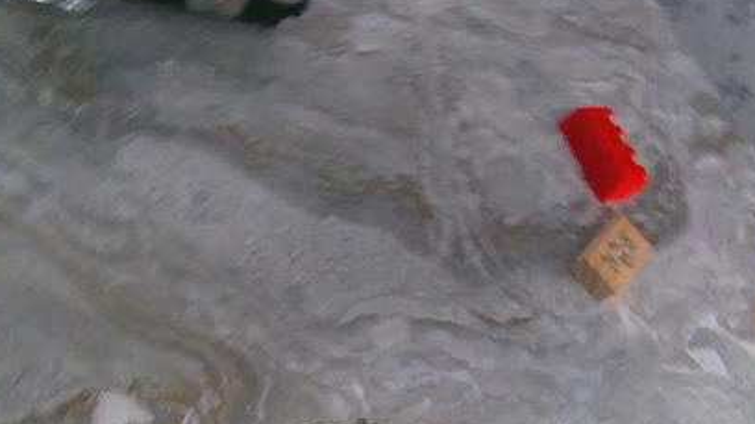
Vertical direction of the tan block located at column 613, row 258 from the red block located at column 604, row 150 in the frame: down
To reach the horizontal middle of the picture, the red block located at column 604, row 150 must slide left.
